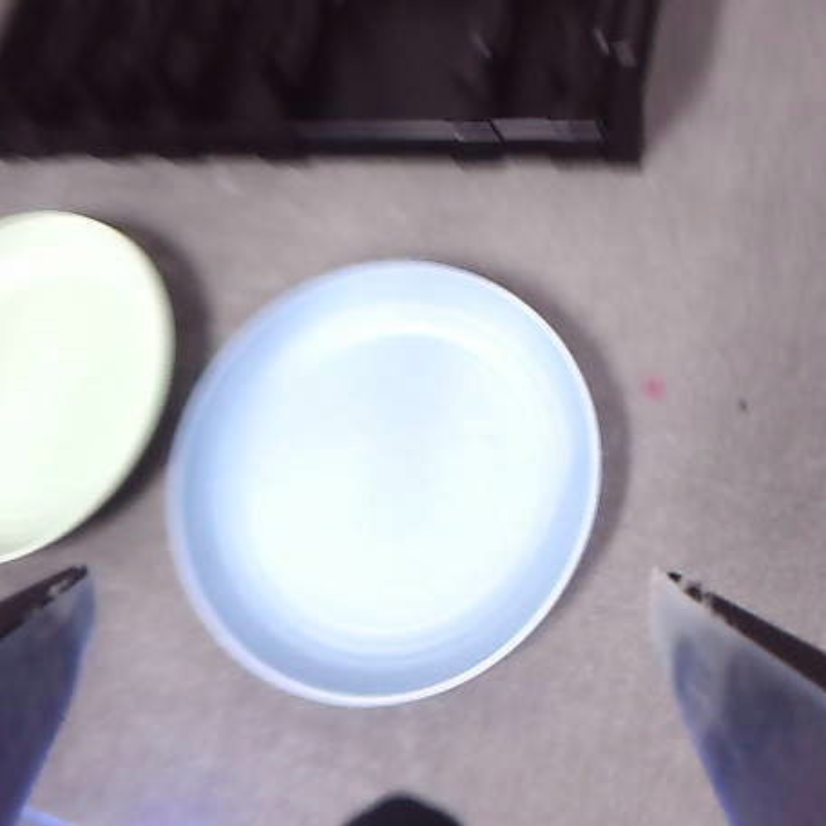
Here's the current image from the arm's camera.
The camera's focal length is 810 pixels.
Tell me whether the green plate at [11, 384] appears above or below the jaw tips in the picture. The green plate at [11, 384] appears above the jaw tips in the picture.
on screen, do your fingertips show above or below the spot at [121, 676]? In the photo, the fingertips are above the spot at [121, 676].
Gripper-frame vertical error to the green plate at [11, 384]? Move 7.1 centimetres down.
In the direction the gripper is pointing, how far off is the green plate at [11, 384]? It's 33.0 centimetres.
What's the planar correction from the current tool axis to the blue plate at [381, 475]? The gripper should go 0.4 centimetres left and 8.5 centimetres down.
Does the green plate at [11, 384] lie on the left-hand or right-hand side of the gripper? My answer: left.
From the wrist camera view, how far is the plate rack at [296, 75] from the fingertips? Roughly 38.8 centimetres.
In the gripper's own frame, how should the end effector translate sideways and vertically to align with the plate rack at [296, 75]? Go 5.1 centimetres left and 9.2 centimetres up.
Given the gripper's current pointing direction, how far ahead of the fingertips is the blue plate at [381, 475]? Still 23.5 centimetres.
